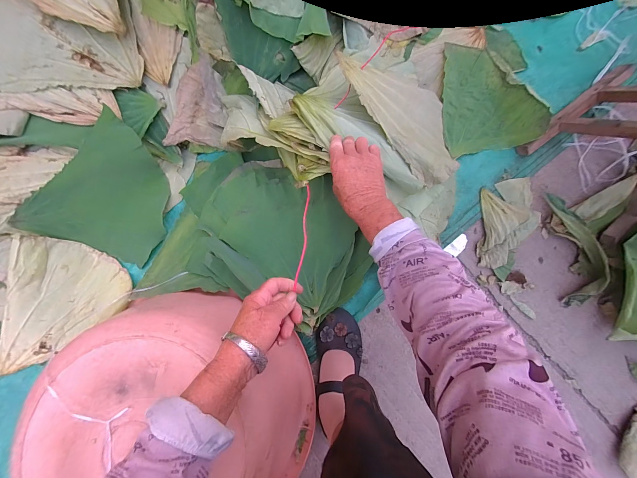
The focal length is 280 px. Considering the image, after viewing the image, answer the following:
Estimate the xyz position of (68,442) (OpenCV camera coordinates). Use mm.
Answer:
(-340, 277, 386)

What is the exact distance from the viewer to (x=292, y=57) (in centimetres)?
58.9

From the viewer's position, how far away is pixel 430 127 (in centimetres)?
57.5

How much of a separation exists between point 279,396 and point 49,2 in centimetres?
80.2

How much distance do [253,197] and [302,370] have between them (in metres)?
0.345

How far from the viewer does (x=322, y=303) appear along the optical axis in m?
0.505

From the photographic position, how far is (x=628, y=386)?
55.4cm

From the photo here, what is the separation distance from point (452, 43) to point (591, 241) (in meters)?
0.502

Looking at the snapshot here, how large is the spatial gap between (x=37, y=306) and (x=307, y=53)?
2.399 ft

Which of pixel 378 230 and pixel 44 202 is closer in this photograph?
pixel 378 230

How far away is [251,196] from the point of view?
22.14 inches

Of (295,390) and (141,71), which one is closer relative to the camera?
(295,390)

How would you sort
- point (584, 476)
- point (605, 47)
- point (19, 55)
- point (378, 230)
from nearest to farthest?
point (584, 476)
point (378, 230)
point (19, 55)
point (605, 47)

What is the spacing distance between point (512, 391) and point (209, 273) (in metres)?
0.494

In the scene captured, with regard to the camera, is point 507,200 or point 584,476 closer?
point 584,476

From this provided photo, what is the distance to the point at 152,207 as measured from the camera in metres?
0.580

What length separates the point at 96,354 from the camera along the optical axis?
1.321 ft

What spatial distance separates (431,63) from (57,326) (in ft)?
3.146

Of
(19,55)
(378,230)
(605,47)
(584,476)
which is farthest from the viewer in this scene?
(605,47)

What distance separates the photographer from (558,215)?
0.577 metres

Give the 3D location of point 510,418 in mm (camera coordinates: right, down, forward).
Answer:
(138, 129, 204)

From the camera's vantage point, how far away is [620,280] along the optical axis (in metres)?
0.531

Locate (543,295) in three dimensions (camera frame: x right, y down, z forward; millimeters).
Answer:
(457, 115, 575)
